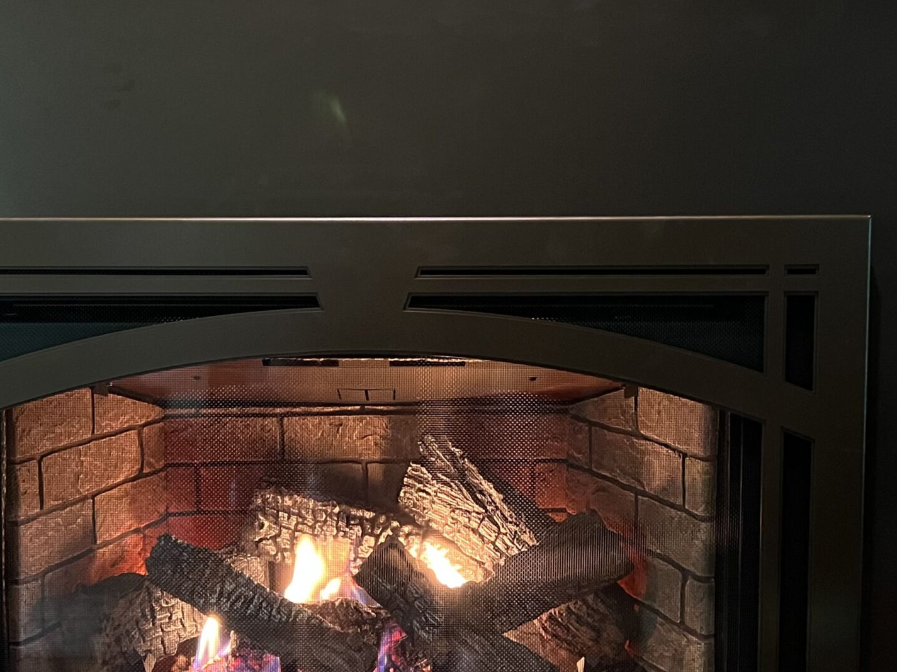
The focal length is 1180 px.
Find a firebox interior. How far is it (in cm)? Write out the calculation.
Pixel: (362, 567)
Opposite edges: (8, 567), (717, 567)
Size in the image = 717 - 8 = 709 px
Physical size: about 63.7 cm
Distance from the camera = focal length * physical size / size in the image = 1180 * 63.7 / 709 = 106.0 cm
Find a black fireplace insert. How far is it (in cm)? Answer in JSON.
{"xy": [364, 429], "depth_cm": 105.6}
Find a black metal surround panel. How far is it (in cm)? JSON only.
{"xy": [354, 158], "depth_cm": 101.0}
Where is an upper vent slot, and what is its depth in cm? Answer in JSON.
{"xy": [93, 316], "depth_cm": 102.4}
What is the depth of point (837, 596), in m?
1.022
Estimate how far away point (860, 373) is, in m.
1.004
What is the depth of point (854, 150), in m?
1.012
